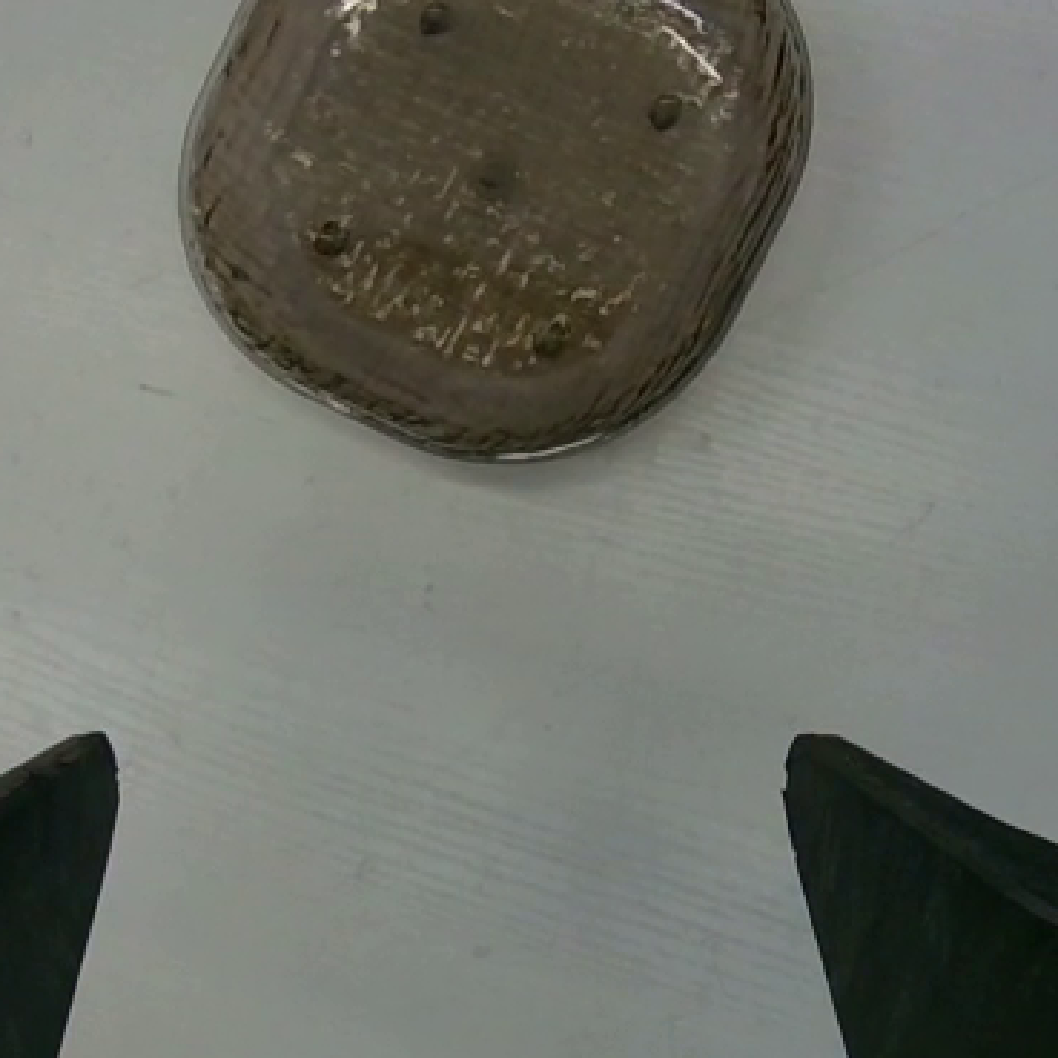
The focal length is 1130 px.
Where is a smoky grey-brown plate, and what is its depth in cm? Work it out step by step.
Pixel: (497, 153)
Opposite edges: (184, 177), (798, 177)
Size in pixels = 798 - 184 = 614 px
True size: about 14.9 cm
Depth = focal length * true size / size in pixels = 1130 * 14.9 / 614 = 27.4 cm
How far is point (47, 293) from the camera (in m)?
0.32
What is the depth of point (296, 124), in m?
0.28
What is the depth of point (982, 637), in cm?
28.5
